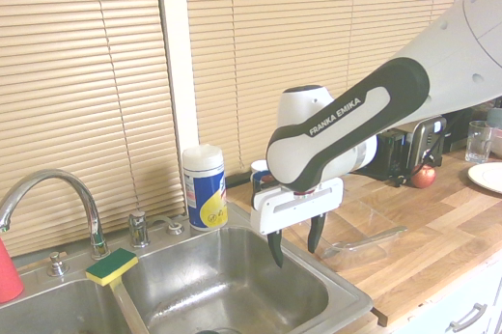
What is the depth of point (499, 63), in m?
0.360
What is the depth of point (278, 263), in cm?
75.6
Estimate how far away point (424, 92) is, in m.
0.395
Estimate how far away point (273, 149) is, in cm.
55.3
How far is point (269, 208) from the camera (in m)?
0.679
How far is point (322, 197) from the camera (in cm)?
73.4
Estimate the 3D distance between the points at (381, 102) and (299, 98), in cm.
20.4
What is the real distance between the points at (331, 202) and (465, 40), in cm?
42.2
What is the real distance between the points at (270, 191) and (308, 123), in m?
0.208
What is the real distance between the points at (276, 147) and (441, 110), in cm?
20.8
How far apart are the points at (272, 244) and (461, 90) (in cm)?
44.2
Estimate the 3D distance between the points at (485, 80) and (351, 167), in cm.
21.9
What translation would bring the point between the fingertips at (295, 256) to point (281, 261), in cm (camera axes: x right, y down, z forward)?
-3.5, 0.3, -3.2
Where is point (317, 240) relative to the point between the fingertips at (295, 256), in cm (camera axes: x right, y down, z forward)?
4.3, -3.2, -0.3
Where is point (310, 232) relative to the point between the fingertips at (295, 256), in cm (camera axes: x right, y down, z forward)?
3.1, -4.9, 0.3
